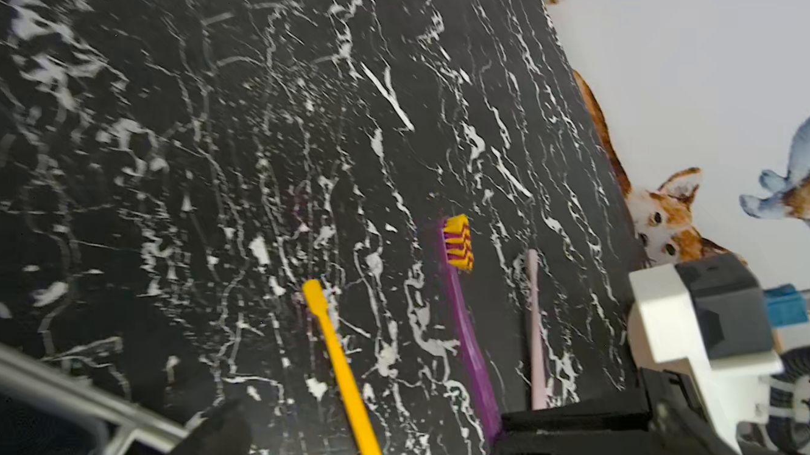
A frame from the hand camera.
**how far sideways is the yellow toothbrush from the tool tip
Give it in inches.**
4.0 inches to the left.

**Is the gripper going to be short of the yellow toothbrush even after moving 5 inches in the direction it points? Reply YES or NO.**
YES.

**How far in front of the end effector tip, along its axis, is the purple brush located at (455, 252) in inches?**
Approx. 10.3 inches.

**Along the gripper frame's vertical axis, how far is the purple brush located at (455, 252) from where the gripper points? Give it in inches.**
5.5 inches down.

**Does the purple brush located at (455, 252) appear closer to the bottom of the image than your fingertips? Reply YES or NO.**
NO.

